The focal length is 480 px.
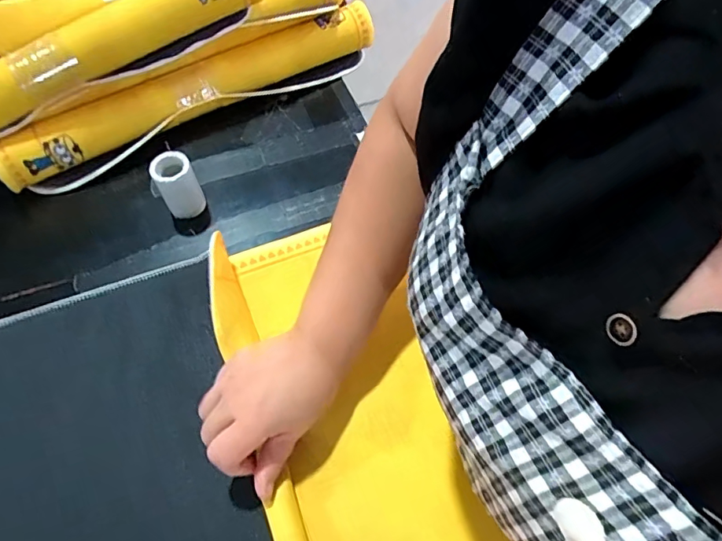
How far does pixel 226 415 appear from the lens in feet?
1.151

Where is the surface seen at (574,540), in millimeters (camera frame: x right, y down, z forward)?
(84, 106, 189)

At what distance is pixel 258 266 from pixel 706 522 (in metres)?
0.394

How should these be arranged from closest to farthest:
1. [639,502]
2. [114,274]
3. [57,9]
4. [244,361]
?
[639,502], [244,361], [114,274], [57,9]

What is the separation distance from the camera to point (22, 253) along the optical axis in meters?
0.514

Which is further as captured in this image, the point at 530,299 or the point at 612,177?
the point at 530,299

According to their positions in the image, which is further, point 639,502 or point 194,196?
point 194,196

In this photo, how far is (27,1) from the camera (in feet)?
1.810

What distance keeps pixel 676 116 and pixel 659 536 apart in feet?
0.483

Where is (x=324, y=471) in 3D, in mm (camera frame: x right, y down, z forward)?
(-29, 161, 380)

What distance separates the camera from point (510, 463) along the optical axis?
223 mm

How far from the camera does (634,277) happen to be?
19.0cm

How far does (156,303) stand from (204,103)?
10.81 inches

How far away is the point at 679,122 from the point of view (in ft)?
0.562

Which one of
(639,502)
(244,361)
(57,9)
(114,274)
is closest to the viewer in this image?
(639,502)

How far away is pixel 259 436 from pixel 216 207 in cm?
30.4

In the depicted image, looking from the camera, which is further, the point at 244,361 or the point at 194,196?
the point at 194,196

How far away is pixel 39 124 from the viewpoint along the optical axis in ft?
1.763

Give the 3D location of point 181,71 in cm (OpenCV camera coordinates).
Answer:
(-22.1, -24.3, 59.5)

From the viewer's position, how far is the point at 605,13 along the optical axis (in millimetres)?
185

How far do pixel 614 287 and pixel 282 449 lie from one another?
0.264m

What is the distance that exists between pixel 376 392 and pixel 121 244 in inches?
13.20

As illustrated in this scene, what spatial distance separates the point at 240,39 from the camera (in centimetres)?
61.2
